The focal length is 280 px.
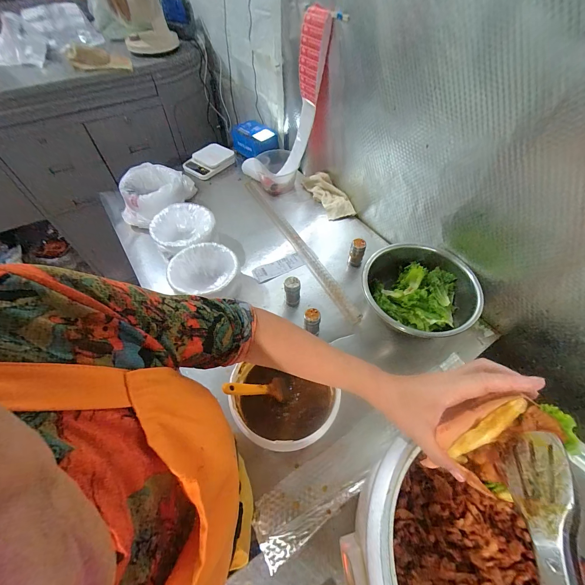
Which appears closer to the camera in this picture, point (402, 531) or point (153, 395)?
point (153, 395)

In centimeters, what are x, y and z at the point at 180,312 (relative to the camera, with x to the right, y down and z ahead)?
(-12.0, 2.1, 30.0)

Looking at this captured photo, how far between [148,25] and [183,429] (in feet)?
6.227

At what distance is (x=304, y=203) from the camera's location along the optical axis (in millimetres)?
1020

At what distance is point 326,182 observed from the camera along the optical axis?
1.020m

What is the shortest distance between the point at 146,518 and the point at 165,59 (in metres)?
1.776

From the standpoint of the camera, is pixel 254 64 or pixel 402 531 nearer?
pixel 402 531

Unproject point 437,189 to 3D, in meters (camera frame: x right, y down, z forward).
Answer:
(0.354, -0.251, 0.685)

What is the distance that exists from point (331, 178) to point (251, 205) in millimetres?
312

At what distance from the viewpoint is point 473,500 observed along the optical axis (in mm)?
422

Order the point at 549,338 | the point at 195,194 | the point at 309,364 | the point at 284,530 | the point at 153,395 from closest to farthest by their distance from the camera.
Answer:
the point at 153,395, the point at 309,364, the point at 284,530, the point at 549,338, the point at 195,194

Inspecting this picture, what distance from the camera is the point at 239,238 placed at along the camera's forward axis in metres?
0.988

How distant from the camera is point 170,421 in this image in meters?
0.247

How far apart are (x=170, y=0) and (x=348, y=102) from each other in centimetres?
171.7

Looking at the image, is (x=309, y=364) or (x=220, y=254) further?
(x=220, y=254)

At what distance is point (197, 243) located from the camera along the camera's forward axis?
0.786 meters

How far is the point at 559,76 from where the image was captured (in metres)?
0.427

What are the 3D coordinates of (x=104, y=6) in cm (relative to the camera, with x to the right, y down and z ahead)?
(-104.9, -159.8, 156.7)

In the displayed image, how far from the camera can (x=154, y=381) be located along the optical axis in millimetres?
246

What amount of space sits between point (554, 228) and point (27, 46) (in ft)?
6.629

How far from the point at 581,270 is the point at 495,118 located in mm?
326

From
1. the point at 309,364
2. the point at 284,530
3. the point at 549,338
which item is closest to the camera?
the point at 309,364

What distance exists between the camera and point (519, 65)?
457 mm
